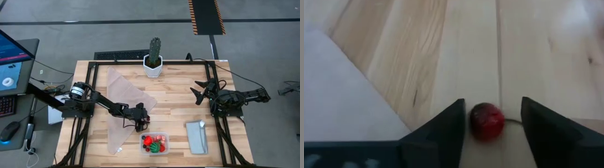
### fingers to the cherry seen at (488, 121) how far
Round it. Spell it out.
two centimetres

